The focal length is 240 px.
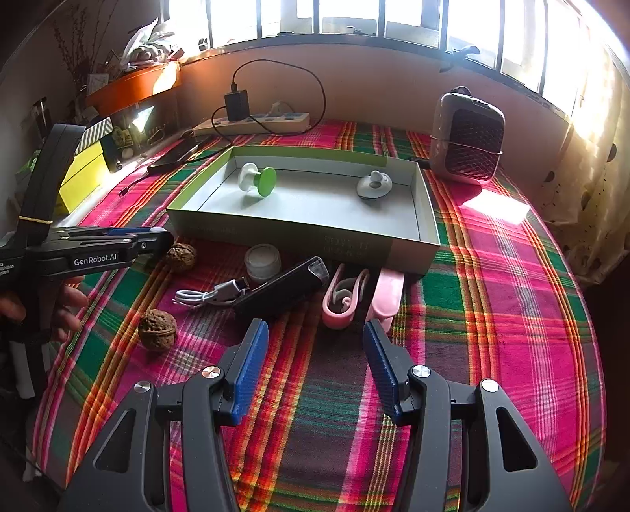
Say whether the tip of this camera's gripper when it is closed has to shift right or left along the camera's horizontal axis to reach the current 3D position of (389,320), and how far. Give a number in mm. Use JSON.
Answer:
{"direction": "right", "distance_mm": 45}

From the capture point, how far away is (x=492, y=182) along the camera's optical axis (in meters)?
0.323

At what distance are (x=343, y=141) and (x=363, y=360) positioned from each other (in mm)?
369

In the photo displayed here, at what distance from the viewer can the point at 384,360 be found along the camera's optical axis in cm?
8.4

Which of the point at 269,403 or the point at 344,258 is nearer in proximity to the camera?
the point at 269,403

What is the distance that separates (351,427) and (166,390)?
10.0 cm

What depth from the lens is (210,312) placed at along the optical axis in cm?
16.6

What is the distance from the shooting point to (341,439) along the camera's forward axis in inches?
4.31

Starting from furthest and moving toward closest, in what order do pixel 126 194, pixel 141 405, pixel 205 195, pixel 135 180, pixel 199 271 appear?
pixel 135 180
pixel 126 194
pixel 205 195
pixel 199 271
pixel 141 405

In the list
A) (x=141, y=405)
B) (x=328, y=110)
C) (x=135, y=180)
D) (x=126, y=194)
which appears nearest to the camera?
(x=141, y=405)

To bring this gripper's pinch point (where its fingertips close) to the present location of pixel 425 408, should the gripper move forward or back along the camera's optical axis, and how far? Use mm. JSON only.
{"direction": "back", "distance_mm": 72}

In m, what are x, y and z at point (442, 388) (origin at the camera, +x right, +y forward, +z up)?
(0.043, 0.065, -0.041)

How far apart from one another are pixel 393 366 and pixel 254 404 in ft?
0.296

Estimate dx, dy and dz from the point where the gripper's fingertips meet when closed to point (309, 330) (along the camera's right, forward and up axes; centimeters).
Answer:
(-0.4, 2.9, -0.8)

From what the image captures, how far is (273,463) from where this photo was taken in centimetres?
9.9

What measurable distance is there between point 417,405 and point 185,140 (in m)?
0.563

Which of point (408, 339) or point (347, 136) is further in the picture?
point (347, 136)

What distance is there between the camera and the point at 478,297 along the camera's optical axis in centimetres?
17.1

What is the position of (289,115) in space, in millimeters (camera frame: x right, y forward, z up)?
(-50, 438, 311)

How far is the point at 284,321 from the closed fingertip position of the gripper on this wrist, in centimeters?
3.9

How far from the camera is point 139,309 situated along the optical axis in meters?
0.164

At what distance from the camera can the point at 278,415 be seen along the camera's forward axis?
119mm

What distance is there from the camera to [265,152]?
0.935 feet

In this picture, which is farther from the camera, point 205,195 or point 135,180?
point 135,180

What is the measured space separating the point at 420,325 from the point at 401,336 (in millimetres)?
18

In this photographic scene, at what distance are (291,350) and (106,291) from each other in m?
0.195

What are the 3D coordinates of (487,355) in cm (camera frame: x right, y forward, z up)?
(12.9, 13.6, -6.7)
